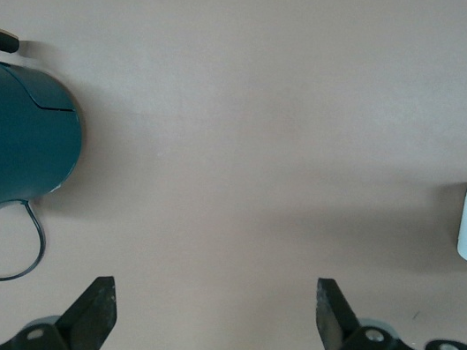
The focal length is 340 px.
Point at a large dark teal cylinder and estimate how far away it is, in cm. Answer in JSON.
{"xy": [16, 125], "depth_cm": 43.4}
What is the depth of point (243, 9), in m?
0.582
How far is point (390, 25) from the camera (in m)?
0.582
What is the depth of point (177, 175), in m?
0.619
